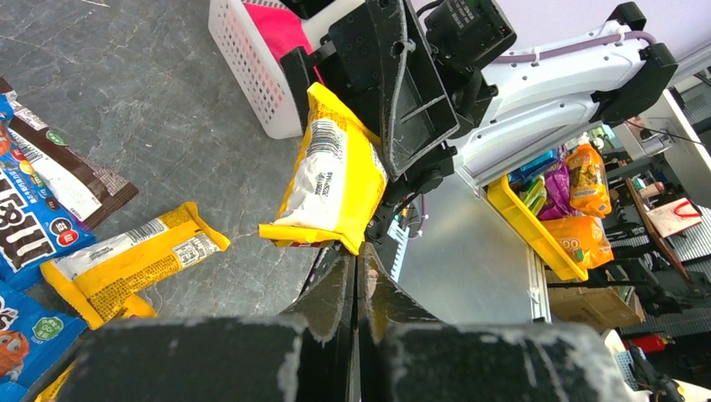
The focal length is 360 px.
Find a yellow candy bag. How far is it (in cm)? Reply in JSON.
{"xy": [339, 179], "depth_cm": 14.2}
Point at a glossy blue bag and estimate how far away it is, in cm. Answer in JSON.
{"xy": [43, 234], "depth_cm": 26.4}
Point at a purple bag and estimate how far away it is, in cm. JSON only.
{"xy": [556, 209], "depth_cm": 88.4}
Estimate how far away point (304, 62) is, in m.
0.260
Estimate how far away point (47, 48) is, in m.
0.348
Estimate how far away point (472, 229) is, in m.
0.775
